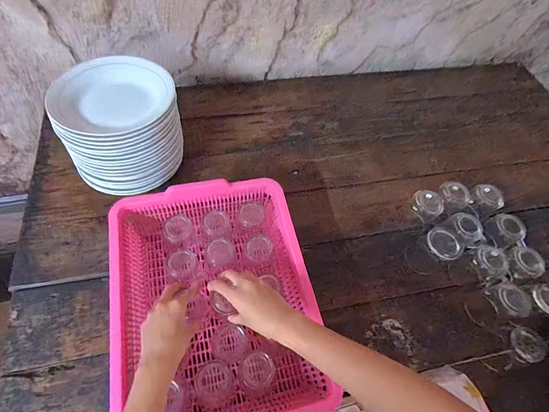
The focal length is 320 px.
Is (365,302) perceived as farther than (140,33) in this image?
No

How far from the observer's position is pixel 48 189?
68.9cm

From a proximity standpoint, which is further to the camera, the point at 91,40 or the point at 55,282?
the point at 91,40

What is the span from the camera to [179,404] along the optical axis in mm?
423

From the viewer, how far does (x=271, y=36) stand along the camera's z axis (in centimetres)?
87.6

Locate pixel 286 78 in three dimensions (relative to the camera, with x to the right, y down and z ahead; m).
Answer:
(0.037, -0.419, 1.038)

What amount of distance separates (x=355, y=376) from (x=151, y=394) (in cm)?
23.1

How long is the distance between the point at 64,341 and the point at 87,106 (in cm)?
43.5

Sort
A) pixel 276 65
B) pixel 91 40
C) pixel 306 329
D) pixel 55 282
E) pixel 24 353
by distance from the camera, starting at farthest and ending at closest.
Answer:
pixel 276 65, pixel 91 40, pixel 55 282, pixel 24 353, pixel 306 329

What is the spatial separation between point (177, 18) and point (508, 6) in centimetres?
95.3

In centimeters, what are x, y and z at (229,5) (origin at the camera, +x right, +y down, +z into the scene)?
(-11.2, -49.6, 77.7)

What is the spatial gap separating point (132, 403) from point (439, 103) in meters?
1.03

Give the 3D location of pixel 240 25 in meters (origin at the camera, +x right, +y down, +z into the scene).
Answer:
(-0.092, -0.481, 0.837)

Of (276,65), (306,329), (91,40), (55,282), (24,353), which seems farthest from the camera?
(276,65)

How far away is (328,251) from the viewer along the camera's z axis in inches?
27.14

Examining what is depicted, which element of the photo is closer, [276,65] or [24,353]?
[24,353]

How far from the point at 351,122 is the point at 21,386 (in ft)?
3.02

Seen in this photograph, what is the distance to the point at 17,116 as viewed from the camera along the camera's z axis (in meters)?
0.96

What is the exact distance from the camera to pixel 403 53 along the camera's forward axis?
1047 mm

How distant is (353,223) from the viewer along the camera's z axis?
0.73m

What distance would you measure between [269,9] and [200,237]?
614 mm

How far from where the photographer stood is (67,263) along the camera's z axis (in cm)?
60.9

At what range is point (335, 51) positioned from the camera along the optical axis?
0.98 metres
